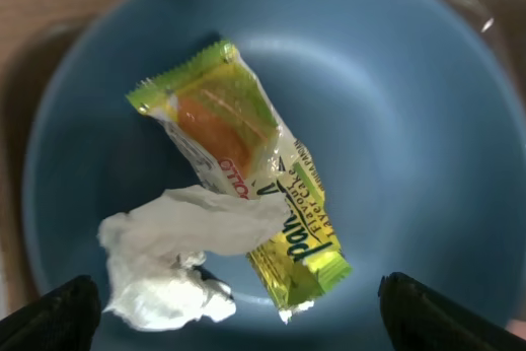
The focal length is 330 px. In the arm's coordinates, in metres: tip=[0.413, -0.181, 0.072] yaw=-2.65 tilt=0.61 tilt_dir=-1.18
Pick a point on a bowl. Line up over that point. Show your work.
Bowl: pixel (387, 84)
Spot straight below the gripper: (225, 262)
Error right in the image ~ 0.077 m
Error up in the image ~ 0.087 m
Image right, in the arm's axes = (cos(yaw), sin(yaw)) = (cos(-2.65), sin(-2.65)) = (-0.882, -0.472)
Image up, in the arm's axes = (-sin(yaw), cos(yaw)) = (0.472, -0.882)
Move = error right * image right + error up * image up = 0.077 * (-0.882, -0.472) + 0.087 * (0.472, -0.882) = (-0.027, -0.113) m
Target = tip + move = (0.413, -0.181) + (-0.027, -0.113) = (0.386, -0.294) m
Distance to move = sqrt((-0.027)**2 + (-0.113)**2) = 0.116 m
Lined up before moving (within 0.02 m)? 0.116 >= 0.02, so no
